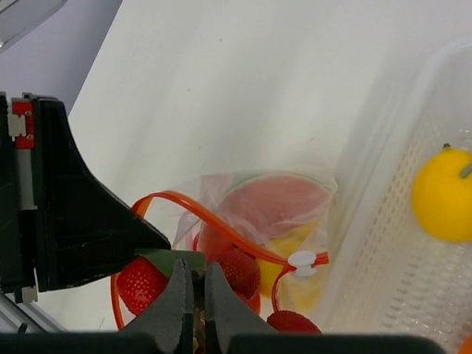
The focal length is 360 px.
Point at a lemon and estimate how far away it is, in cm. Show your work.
Position in the image: (453, 205)
Edge pixels: (453, 149), (453, 241)
Apparent span = 241 - 149 = 92 px
Real span ~ 8.2 cm
Distance from the camera = focal length * real span / apparent span = 360 * 8.2 / 92 = 32.1 cm
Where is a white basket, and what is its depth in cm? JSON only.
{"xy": [398, 279], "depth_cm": 37.2}
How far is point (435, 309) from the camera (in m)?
0.35
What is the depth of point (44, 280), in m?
0.19
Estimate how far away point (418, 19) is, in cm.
42.8
